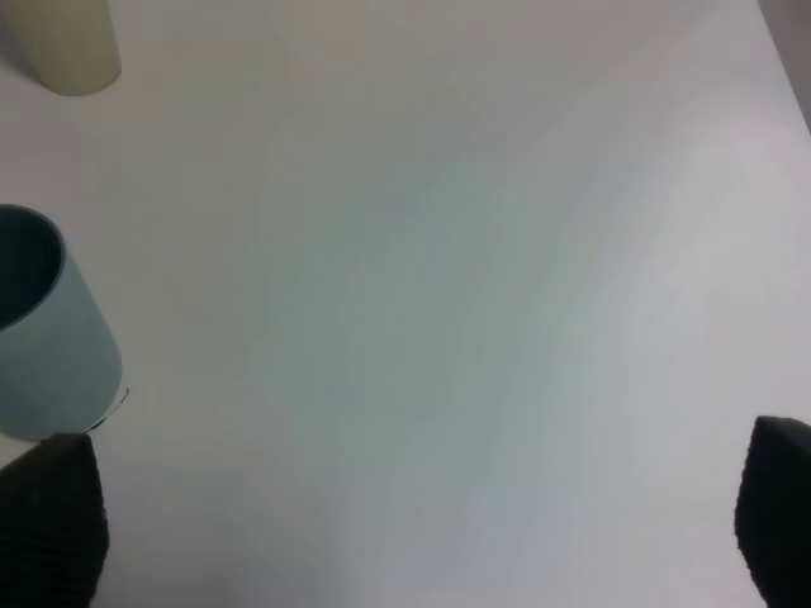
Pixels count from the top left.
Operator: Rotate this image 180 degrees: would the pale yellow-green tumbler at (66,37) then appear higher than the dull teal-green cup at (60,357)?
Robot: no
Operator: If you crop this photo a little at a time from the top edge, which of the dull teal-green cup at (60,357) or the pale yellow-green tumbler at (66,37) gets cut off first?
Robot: the pale yellow-green tumbler
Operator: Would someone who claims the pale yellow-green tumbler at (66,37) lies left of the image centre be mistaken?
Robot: no
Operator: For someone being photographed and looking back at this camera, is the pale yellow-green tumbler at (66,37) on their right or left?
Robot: right
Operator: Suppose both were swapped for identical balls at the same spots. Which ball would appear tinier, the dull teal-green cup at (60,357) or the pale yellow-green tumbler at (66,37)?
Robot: the pale yellow-green tumbler
